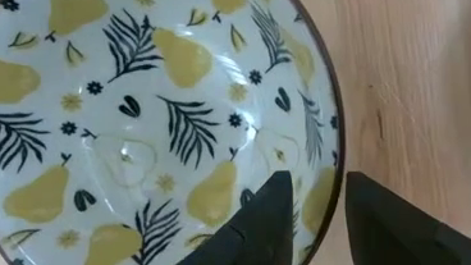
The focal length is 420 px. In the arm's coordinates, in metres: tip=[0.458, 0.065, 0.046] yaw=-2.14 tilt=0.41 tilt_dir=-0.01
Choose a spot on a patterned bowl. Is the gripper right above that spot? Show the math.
Patterned bowl: pixel (152, 90)
Going straight down, the gripper lands at: (336, 159)
Error right in the picture ≈ -0.065 m
Error up in the picture ≈ 0.027 m
Picture right, in the arm's axes = (cos(yaw), sin(yaw)) = (cos(-2.14), sin(-2.14)) = (-0.539, -0.842)
Picture up, in the arm's axes = (-sin(yaw), cos(yaw)) = (0.842, -0.539)
Move = error right × picture right + error up × picture up = -0.065 × (-0.539, -0.842) + 0.027 × (0.842, -0.539) = (0.058, 0.040) m
Goal = tip + move = (0.458, 0.065) + (0.058, 0.040) = (0.516, 0.105) m
Distance to move = √(0.058² + 0.040²) = 0.070 m
Lined up (within 0.02 m)? 0.070 ≥ 0.02, so no
